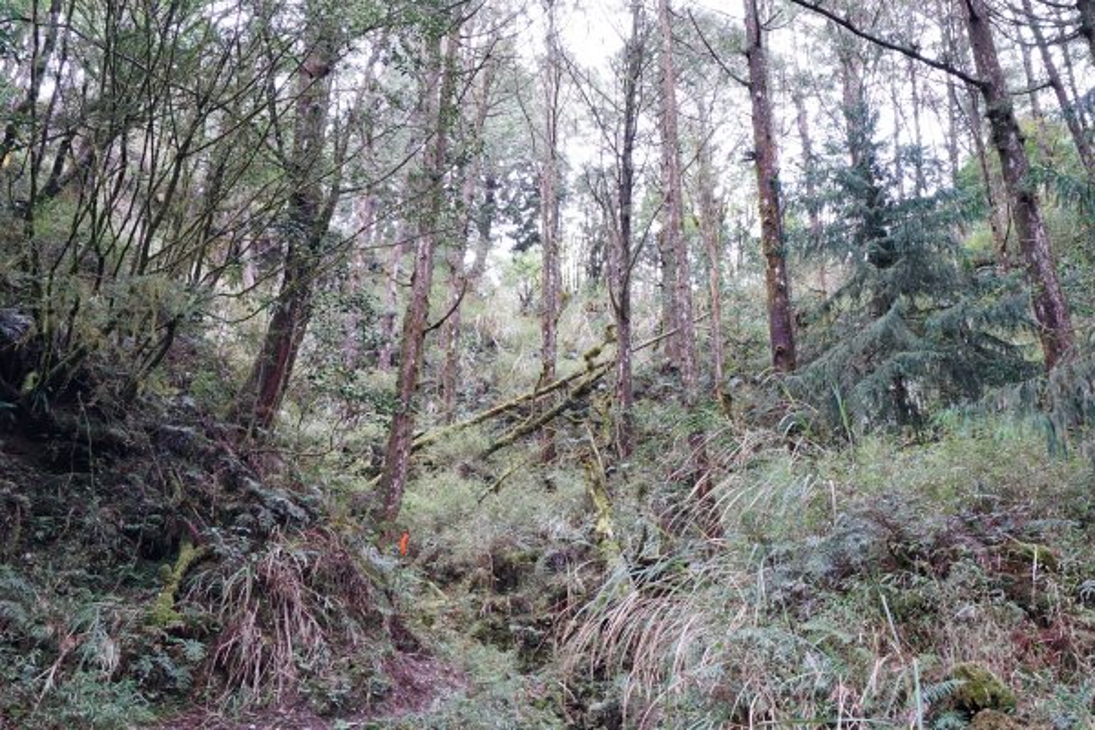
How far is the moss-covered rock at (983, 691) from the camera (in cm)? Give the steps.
Edges: (953, 697), (1013, 697)
True size ≈ 26.8 cm
Size in the image = 1013 - 953 = 60 px
Focal length ≈ 770 px
Depth = focal length * true size / size in the image = 770 * 26.8 / 60 = 343.9 cm
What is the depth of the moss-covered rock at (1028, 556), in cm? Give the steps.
Edges: (1005, 545), (1058, 563)
True size ≈ 31.4 cm
Size in the image = sqrt((1058 - 1005)^2 + (563 - 545)^2) = 56 px
Depth = focal length * true size / size in the image = 770 * 31.4 / 56 = 431.8 cm
